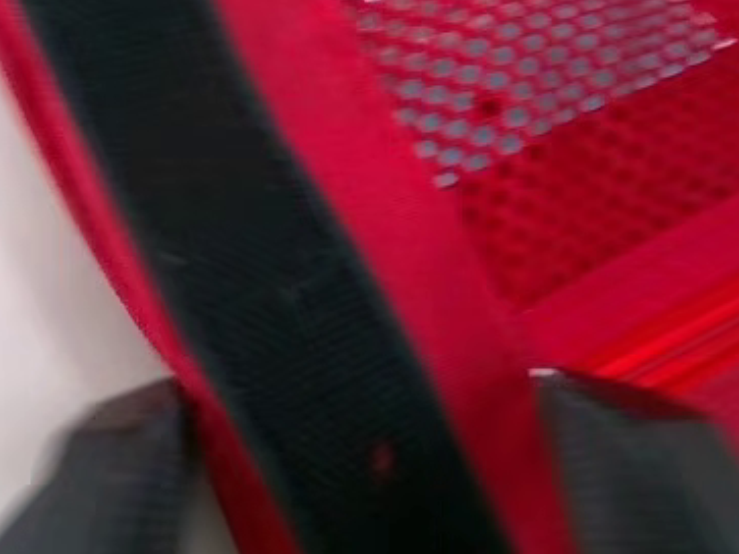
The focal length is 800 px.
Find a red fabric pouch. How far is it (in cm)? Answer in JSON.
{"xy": [601, 88], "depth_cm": 11.2}
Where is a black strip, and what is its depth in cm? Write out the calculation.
Position in the image: (279, 310)
Endpoints: (147, 262), (304, 176)
Span in pixels = sqrt((304 - 147)^2 + (262 - 176)^2) = 179 px
True span ≈ 2.1 cm
Depth = focal length * true span / span in pixels = 800 * 2.1 / 179 = 9.4 cm
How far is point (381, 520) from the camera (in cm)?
8.7
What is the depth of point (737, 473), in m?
0.068
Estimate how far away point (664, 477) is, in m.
0.068
